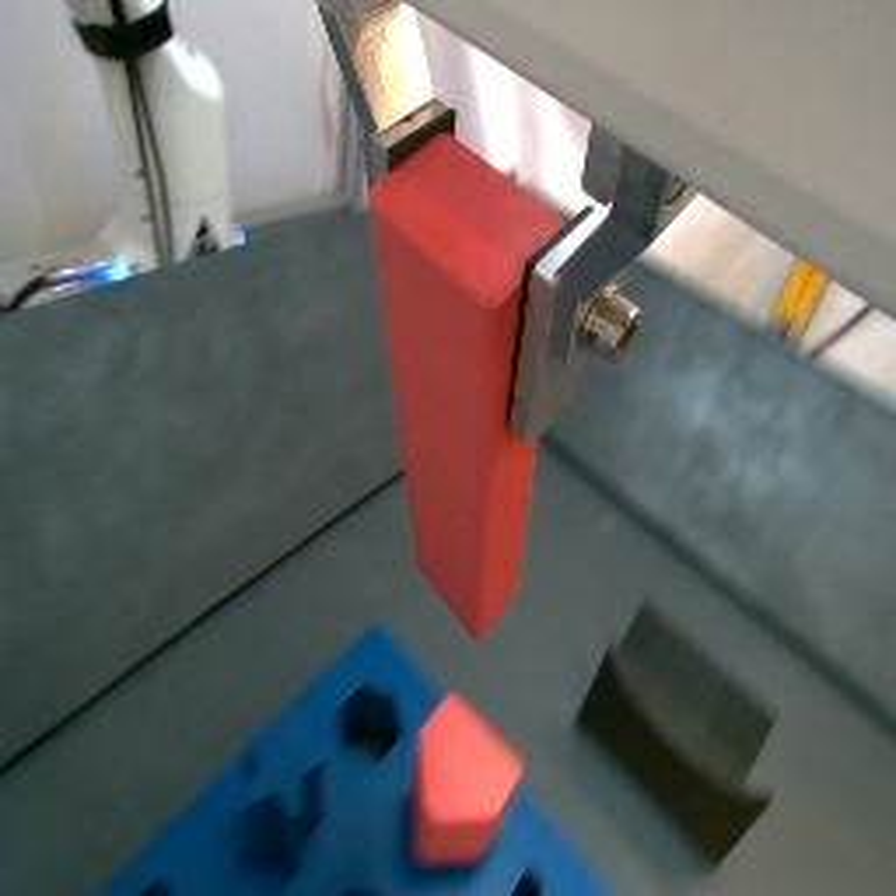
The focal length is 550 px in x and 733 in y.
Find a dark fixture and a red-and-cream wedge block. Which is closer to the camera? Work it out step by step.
Dark fixture: at (684, 719), depth ≈ 45.5 cm
Red-and-cream wedge block: at (456, 782), depth ≈ 29.2 cm
Depths: 29.2 < 45.5
Answer: red-and-cream wedge block
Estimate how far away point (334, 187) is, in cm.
111.5
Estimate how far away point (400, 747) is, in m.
0.354
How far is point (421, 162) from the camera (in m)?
0.129
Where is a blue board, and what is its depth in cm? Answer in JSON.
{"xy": [302, 775], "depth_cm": 28.1}
